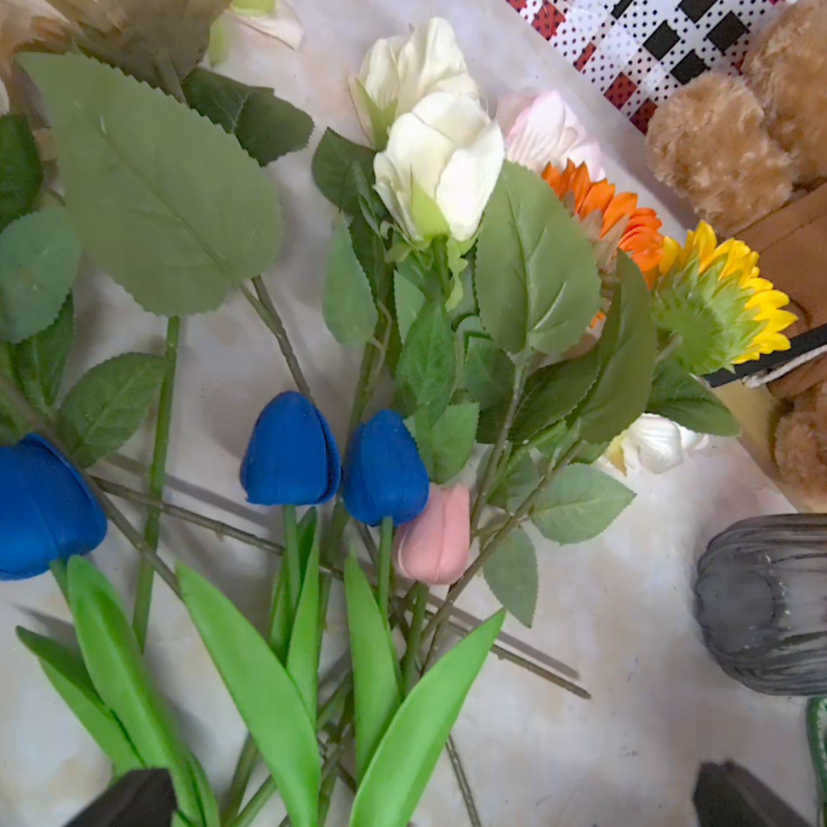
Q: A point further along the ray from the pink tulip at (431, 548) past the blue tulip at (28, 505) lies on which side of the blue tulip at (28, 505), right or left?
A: Left.
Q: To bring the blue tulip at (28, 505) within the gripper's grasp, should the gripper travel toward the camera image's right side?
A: No.
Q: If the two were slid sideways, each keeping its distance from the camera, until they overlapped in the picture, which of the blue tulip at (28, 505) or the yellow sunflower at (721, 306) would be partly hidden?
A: The yellow sunflower.
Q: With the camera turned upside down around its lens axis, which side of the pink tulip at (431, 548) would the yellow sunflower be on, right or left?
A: Left.
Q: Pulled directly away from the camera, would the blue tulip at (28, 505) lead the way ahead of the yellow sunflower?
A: No.
